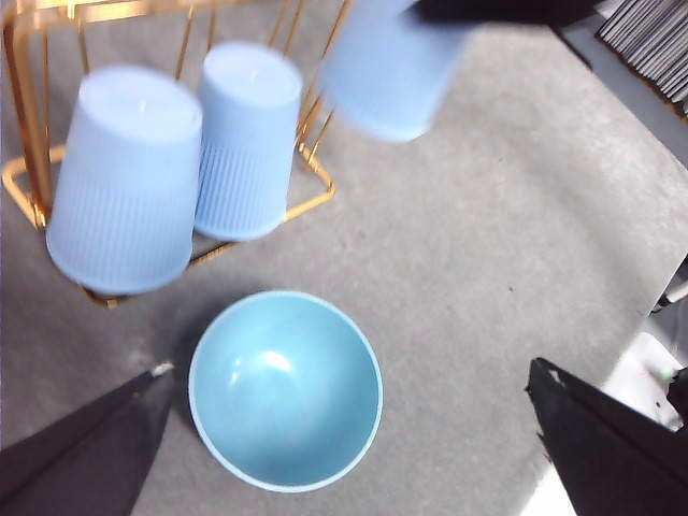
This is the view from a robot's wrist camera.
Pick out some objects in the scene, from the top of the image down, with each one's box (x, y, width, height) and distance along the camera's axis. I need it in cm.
gold wire rack: [2, 0, 348, 307]; 35.2 cm
light blue bowl: [189, 291, 194, 201]; 33.8 cm

